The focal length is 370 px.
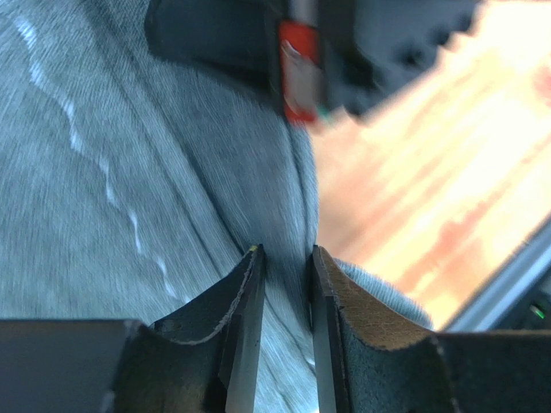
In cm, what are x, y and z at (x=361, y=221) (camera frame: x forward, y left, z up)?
(21.7, -5.1, -0.9)

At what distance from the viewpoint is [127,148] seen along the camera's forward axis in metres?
0.15

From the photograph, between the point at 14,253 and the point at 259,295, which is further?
the point at 14,253

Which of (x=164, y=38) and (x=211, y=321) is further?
(x=164, y=38)

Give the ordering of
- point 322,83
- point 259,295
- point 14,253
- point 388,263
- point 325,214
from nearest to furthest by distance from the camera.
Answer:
point 322,83 → point 259,295 → point 14,253 → point 325,214 → point 388,263

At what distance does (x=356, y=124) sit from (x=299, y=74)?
13.5 centimetres

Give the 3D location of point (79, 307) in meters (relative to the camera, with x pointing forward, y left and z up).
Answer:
(0.155, 0.080, -0.041)

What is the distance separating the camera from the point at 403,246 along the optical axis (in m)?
0.24

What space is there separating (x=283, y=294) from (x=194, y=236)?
47 mm

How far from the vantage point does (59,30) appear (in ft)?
0.43

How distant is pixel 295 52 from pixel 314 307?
81 mm

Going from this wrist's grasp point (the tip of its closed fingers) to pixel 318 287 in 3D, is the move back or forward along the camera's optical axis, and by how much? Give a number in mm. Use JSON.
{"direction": "back", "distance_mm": 40}

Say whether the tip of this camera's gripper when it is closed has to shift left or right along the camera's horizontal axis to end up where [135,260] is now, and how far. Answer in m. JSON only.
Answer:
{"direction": "left", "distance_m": 0.064}

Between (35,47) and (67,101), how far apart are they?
0.02 metres

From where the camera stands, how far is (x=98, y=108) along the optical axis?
143mm

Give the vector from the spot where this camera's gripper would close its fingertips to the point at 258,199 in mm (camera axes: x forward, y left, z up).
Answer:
(7, 12, 23)

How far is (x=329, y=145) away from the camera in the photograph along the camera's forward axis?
0.20m

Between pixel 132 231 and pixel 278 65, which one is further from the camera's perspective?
pixel 132 231

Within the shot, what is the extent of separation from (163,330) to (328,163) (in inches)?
5.62

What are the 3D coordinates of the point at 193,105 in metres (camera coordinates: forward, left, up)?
(0.152, 0.033, 0.041)

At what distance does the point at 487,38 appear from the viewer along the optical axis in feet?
0.77

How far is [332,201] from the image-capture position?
0.668 feet

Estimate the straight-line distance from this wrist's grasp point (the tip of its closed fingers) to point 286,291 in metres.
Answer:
0.02

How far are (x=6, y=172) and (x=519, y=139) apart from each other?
316 mm

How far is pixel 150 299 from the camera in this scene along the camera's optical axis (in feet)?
0.55

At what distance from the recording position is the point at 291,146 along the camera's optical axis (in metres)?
0.14

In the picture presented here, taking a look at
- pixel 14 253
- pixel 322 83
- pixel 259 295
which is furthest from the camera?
pixel 14 253
